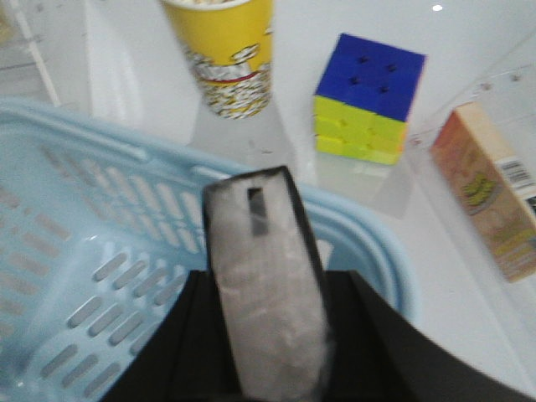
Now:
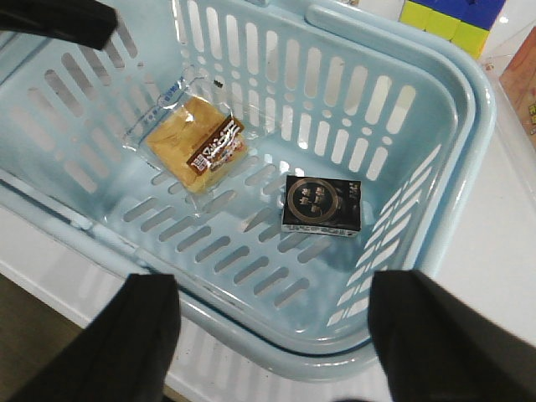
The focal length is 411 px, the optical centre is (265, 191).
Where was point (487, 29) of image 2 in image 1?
[405, 121]
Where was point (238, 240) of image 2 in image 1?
hidden
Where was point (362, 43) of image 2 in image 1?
hidden
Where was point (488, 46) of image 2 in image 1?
[412, 123]
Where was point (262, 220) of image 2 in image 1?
hidden
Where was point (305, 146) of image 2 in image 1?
hidden
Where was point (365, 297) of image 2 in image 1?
out of view
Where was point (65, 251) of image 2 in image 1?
out of view
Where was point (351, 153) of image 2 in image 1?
hidden
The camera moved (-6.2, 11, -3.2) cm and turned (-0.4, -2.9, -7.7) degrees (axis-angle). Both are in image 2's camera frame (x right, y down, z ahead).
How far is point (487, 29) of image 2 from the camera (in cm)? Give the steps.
In image 1: (405, 121)
Lens distortion: small
Without the rotation = (405, 121) rotated by (0.4, 2.9, 7.7) degrees = (437, 138)
Disparity in y = 138 - 29 = 109 px
Pixels from centre = 138 - 191 = -53 px
Depth = (focal length * move down - pixels from centre * move ahead) / disparity = (411 * 11 - (-53) * (-3.2)) / 109 = (4521 - 169.6) / 109 = 4351.4 / 109 = 39.9 cm
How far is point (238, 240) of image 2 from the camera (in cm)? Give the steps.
In image 1: hidden, so can't triangulate
Depth by eye: about 40.9 cm
